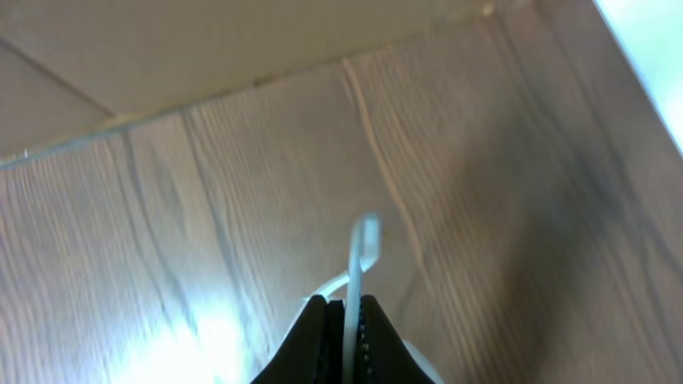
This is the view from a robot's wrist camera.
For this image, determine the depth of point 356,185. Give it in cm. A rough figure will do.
The depth of point 356,185 is 39 cm.
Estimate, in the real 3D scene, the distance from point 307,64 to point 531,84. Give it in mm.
The straight-line distance between point 307,64 and point 531,84 is 277 mm.
